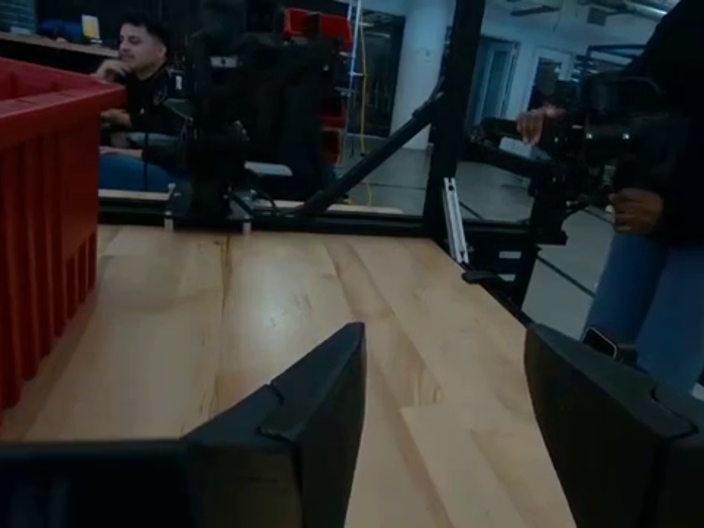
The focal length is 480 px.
- Please say if the bin seen at x=15, y=109 is on the left or right of the tool.
- left
- What's the forward offset of the bin seen at x=15, y=109 from the fingertips along the tool axis?
- 16.4 centimetres
- vertical distance from gripper axis to the bin seen at x=15, y=109 (gripper frame)?
- up by 5.0 centimetres
